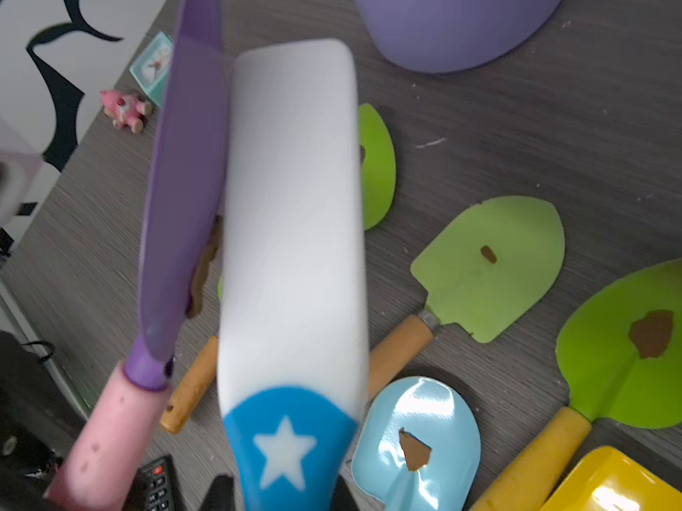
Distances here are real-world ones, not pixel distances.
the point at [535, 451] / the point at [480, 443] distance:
3.4 centimetres
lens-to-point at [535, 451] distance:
24.5 centimetres
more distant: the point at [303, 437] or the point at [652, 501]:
the point at [652, 501]
